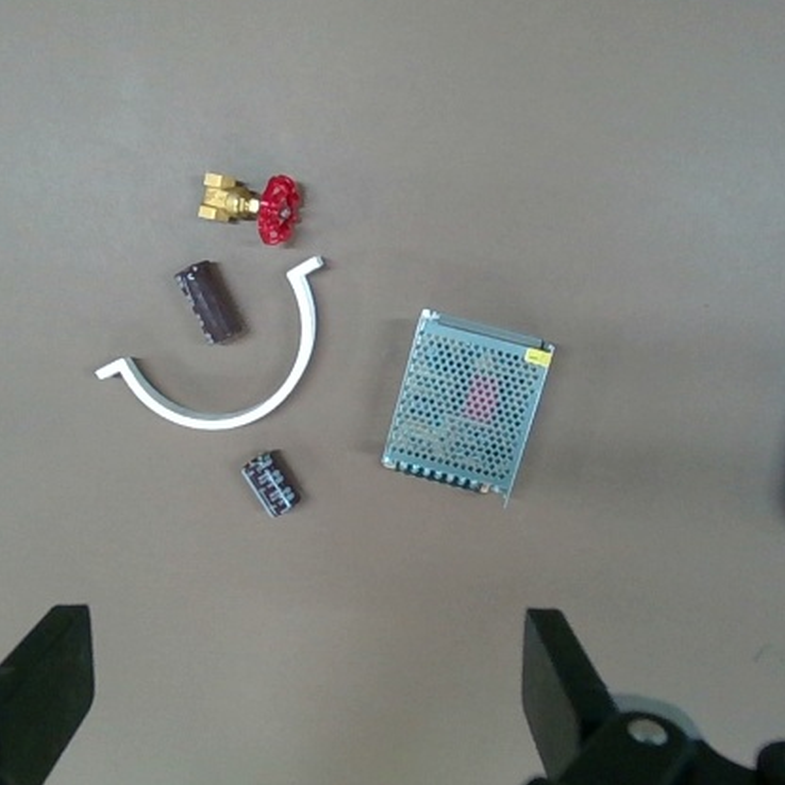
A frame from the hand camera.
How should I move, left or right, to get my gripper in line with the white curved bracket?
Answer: Left
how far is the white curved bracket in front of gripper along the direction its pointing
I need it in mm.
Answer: 418 mm
